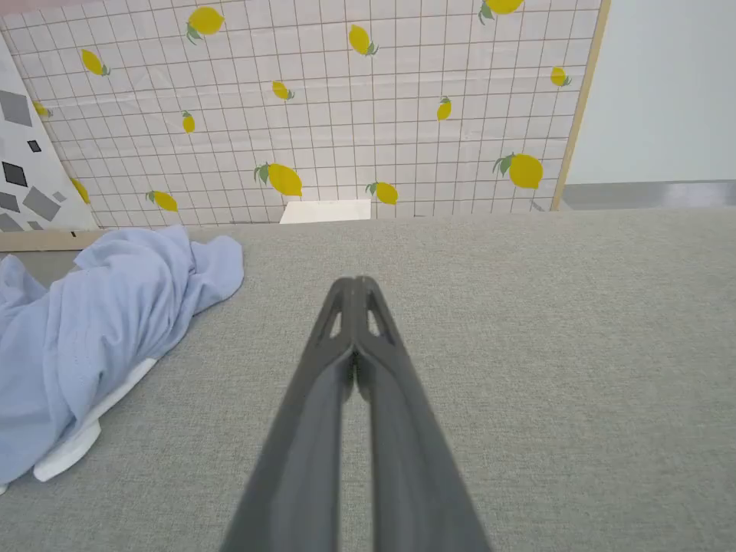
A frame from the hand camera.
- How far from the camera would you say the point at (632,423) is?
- 23.2 cm
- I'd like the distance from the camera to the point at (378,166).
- 92.7 cm
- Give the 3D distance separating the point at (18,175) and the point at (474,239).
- 122.2 cm
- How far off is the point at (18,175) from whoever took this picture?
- 93.3 cm
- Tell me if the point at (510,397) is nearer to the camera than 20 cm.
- No
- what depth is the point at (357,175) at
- 94.1 cm
